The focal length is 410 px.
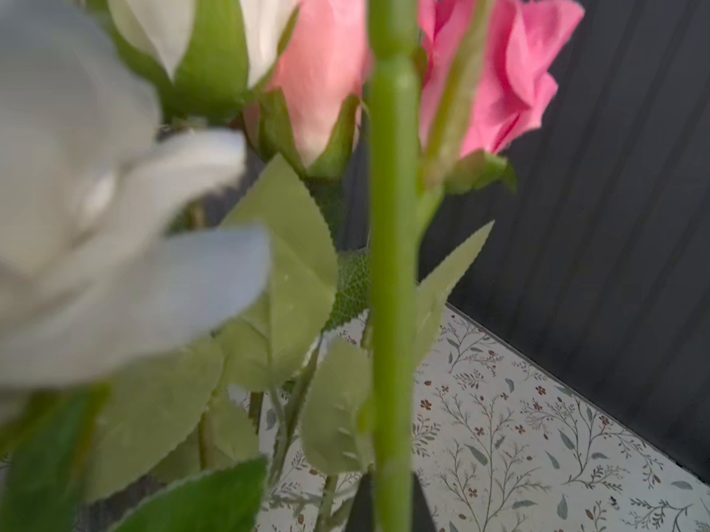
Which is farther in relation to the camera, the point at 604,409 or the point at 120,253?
the point at 604,409

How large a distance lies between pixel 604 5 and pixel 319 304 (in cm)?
61.9

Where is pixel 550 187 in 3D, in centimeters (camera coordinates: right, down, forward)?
(31.7, -11.9, 64.1)

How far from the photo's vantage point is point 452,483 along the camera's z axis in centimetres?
49.3

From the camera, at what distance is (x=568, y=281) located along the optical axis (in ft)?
2.164

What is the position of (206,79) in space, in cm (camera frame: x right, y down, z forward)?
(-3.2, -3.8, 9.3)

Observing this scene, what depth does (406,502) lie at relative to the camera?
0.062 meters

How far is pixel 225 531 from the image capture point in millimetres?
83

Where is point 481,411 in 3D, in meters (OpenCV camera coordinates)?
(0.185, 0.195, 0.584)

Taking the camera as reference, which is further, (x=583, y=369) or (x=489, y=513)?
(x=583, y=369)

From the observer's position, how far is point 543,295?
701mm

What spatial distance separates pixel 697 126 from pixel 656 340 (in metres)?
0.288

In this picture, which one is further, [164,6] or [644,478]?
[644,478]

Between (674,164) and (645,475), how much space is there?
39.1cm

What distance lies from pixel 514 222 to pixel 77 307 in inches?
28.83

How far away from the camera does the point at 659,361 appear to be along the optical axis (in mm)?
590

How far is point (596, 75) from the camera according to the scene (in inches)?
21.67

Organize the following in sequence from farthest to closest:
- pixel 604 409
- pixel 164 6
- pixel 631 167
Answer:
pixel 604 409 → pixel 631 167 → pixel 164 6

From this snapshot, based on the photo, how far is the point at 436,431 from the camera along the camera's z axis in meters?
0.550

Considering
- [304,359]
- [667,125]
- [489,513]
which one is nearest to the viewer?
[304,359]

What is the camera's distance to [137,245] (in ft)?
0.160

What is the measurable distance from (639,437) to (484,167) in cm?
65.9

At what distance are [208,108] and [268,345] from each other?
0.229 ft
